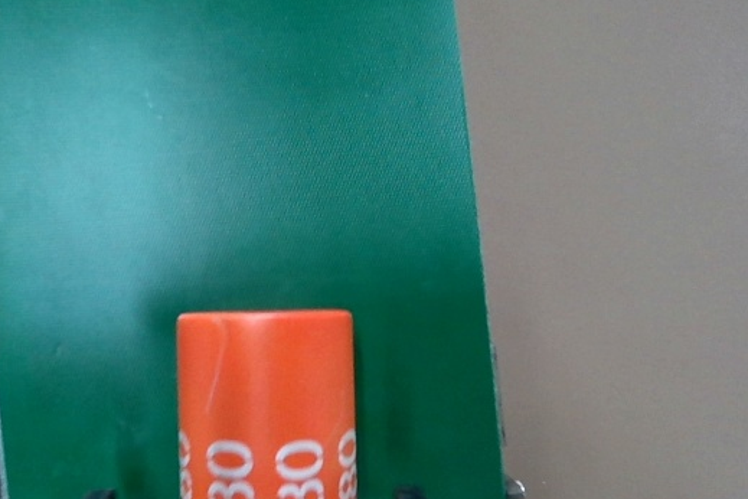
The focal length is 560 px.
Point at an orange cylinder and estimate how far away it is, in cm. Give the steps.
Location: (267, 469)
Edge pixels: (181, 476), (357, 472)
Size in pixels = √((357 − 181)² + (476 − 472)²) = 176 px
Actual size ≈ 4.2 cm
Depth = focal length × actual size / size in pixels = 560 × 4.2 / 176 = 13.4 cm
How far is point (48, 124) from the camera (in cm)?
16.4
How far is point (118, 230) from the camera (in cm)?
16.5
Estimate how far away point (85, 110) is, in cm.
16.5
